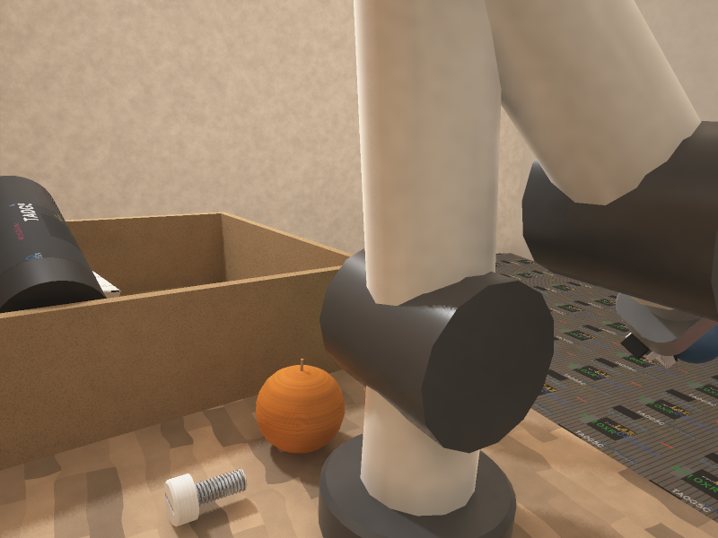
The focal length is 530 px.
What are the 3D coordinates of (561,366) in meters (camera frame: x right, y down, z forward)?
(1.039, 0.500, 2.718)

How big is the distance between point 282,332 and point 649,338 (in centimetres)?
33.0

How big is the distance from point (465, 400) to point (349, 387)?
0.943 feet

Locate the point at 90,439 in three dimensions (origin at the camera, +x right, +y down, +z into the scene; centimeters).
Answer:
(-22.3, 14.2, 43.9)

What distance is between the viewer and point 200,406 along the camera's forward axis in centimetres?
49.8

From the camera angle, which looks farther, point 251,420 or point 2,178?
point 2,178

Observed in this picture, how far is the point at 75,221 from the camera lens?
2.454 feet

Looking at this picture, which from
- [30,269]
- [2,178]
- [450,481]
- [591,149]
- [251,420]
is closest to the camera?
[591,149]

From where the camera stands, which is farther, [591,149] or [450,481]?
[450,481]

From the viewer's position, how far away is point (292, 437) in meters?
0.414

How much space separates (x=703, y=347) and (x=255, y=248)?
582 millimetres

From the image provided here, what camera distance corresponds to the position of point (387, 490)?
33.2cm

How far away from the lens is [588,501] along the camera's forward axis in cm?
40.4

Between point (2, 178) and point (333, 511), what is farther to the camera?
point (2, 178)

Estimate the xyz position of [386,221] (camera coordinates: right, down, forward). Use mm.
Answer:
(15, -26, 289)

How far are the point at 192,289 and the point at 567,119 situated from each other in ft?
1.111

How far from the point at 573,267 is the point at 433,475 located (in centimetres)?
15.1

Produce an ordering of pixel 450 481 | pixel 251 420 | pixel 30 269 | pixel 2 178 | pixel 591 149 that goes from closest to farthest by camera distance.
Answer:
pixel 591 149, pixel 450 481, pixel 30 269, pixel 251 420, pixel 2 178

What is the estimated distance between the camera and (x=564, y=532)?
1.216 feet

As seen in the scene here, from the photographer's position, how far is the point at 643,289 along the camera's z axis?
28.3 centimetres

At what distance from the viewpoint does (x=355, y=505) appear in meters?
0.334

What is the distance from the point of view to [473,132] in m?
0.268

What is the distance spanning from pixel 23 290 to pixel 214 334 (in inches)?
6.15
